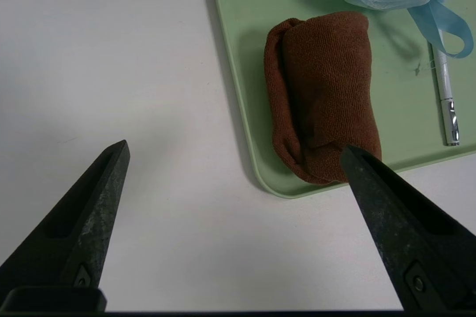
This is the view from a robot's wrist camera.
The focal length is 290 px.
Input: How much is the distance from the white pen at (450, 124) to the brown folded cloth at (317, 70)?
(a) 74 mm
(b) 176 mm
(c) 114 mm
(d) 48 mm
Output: b
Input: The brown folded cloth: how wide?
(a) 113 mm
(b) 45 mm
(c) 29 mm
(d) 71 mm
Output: d
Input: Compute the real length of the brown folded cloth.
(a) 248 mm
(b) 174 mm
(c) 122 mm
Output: c
